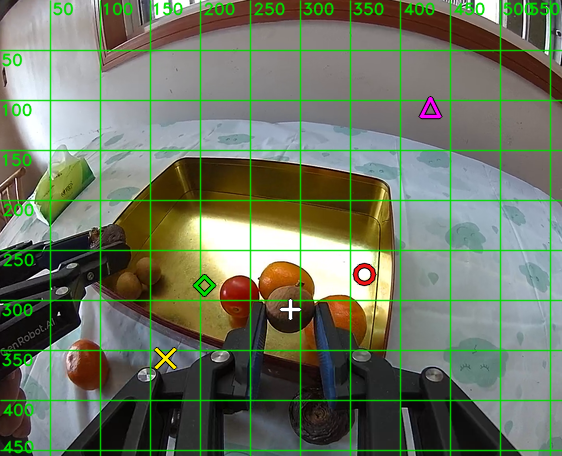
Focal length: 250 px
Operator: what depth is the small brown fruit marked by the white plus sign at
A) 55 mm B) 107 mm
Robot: B)
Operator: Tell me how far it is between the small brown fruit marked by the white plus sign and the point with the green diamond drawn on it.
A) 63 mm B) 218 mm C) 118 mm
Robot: C)
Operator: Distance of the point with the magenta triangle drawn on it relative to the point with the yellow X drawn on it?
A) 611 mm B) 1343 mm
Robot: A)
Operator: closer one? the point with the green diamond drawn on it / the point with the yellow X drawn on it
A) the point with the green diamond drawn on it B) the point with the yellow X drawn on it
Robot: B)
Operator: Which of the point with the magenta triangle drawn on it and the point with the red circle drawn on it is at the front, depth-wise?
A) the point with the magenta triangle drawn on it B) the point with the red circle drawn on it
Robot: B)
